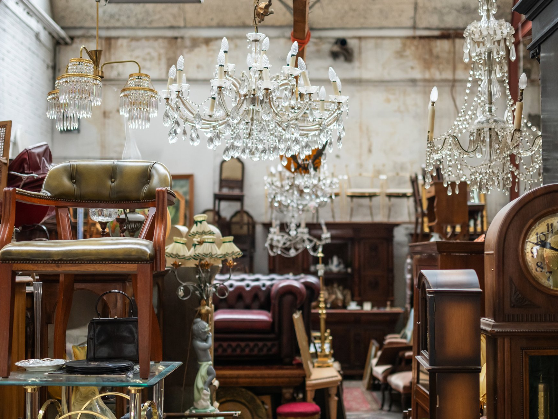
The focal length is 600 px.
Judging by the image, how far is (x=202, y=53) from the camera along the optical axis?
9976 millimetres

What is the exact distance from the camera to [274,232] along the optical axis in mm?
8687

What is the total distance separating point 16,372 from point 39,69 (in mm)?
8091

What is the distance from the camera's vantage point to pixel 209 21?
32.7 feet

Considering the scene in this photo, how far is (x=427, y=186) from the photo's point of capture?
3697 mm

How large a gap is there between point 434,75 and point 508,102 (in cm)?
658

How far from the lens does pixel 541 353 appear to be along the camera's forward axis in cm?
232

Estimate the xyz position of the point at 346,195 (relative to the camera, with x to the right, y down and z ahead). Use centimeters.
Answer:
(109, -22, 962)

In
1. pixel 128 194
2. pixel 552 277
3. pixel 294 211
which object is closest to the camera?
pixel 552 277

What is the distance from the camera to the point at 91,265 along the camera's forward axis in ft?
8.08

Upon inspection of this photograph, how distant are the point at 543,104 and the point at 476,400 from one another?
64.4 inches

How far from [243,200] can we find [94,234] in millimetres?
3141

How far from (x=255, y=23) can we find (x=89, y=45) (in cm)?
697

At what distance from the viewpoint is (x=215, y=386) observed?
399cm

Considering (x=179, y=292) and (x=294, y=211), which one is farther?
(x=294, y=211)

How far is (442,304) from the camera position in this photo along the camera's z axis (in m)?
2.28

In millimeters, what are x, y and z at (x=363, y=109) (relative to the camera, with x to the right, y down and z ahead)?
(1393, -1628, 9833)

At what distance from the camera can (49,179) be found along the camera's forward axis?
2982 millimetres

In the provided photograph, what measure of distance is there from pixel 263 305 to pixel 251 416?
1.04 meters

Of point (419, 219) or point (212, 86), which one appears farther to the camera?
point (419, 219)

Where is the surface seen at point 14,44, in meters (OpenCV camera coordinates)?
(-3.69, -2.30, 8.57)

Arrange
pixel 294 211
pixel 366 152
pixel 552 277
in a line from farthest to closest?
1. pixel 366 152
2. pixel 294 211
3. pixel 552 277

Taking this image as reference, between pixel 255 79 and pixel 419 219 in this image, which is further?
pixel 419 219
